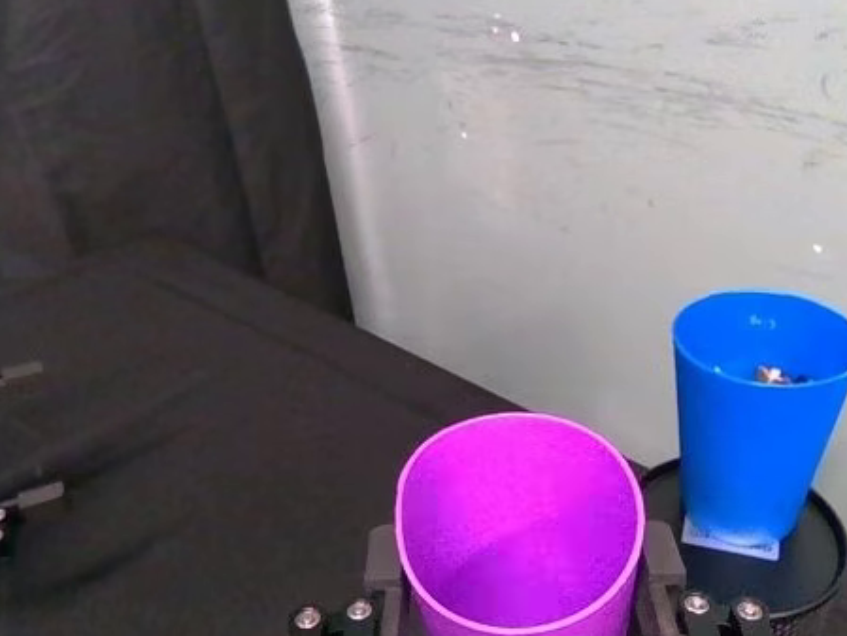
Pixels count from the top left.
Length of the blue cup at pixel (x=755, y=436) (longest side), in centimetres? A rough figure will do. 9 cm.
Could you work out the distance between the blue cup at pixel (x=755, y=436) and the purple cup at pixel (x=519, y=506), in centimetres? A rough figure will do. Approximately 11 cm.
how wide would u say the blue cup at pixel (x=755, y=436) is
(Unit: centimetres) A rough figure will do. It measures about 5 cm.
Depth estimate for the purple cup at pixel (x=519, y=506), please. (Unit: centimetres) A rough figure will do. Estimated at 17 cm.
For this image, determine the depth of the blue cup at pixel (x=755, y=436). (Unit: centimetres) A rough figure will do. Approximately 24 cm.
